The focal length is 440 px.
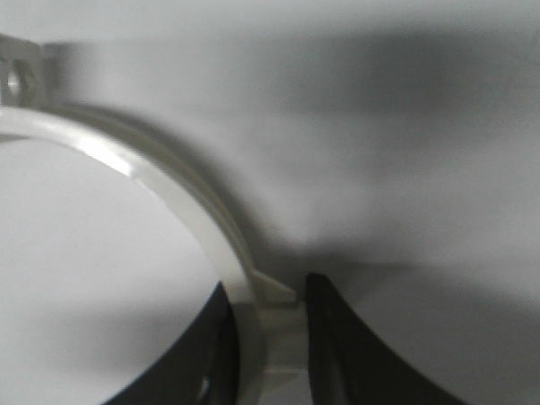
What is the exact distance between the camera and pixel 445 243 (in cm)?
11.9

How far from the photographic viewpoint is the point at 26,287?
0.127m

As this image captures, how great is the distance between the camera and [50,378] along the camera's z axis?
0.437 feet

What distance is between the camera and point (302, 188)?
0.385 feet

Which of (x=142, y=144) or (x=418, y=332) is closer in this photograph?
(x=142, y=144)

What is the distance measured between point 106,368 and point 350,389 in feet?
0.296

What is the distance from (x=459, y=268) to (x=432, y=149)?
34 mm

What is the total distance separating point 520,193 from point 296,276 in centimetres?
6.3

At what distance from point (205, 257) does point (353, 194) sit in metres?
0.044

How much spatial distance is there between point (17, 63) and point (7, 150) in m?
0.029

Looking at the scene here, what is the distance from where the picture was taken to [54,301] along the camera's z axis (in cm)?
12.8

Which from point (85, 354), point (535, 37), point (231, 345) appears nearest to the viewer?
point (231, 345)

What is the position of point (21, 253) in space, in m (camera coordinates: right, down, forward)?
(-0.070, 0.014, 0.125)

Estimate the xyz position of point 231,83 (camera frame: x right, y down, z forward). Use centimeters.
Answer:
(-1.0, -3.1, 11.2)

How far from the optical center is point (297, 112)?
0.113 metres

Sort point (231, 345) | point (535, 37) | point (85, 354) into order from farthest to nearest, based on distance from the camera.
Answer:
point (85, 354) > point (535, 37) > point (231, 345)

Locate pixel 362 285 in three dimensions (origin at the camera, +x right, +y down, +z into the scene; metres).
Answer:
(0.026, 0.023, 0.123)

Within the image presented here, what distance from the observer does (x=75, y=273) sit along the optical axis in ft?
0.412

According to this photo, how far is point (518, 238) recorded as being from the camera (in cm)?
11.8

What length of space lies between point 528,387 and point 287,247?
8.0 centimetres

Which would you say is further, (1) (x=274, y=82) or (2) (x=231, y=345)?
(1) (x=274, y=82)

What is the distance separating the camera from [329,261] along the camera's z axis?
12.1 cm

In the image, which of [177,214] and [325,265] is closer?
[177,214]
